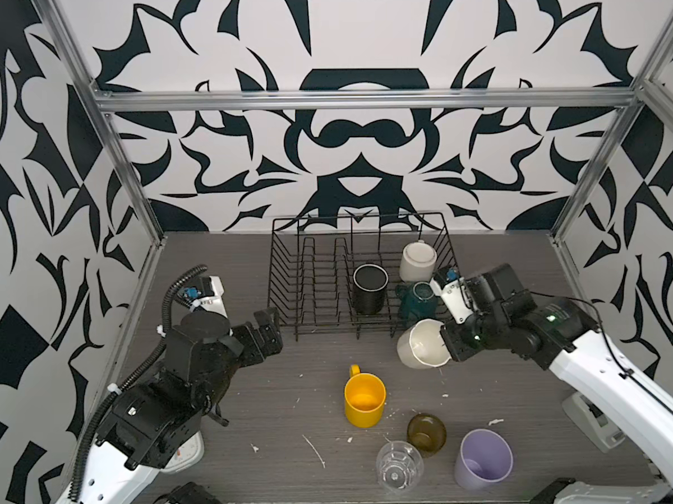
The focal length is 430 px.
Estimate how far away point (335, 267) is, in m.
1.080
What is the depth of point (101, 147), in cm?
102.1
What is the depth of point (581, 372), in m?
0.486
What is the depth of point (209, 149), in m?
1.064
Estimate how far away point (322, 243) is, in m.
1.126
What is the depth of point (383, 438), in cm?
86.5
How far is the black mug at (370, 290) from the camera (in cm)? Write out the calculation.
Actual size ≈ 12.1 cm
Edge pixels: (370, 265), (370, 315)
Apparent size = 315 - 265 = 50 px
Depth = focal length * actual size / apparent size = 430 * 12.1 / 50 = 104.1 cm
